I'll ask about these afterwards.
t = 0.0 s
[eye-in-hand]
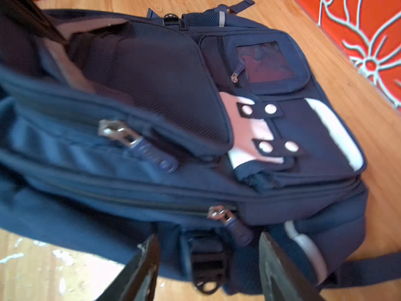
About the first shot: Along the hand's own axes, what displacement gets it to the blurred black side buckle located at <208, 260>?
0.1 cm right / 3.9 cm down / 1.3 cm forward
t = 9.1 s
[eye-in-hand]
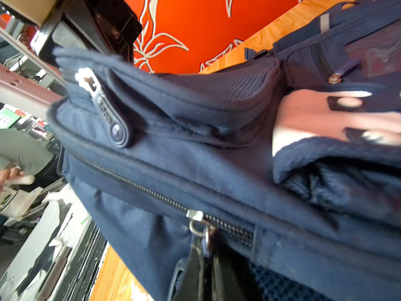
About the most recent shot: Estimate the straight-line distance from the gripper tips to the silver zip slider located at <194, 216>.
2.7 cm
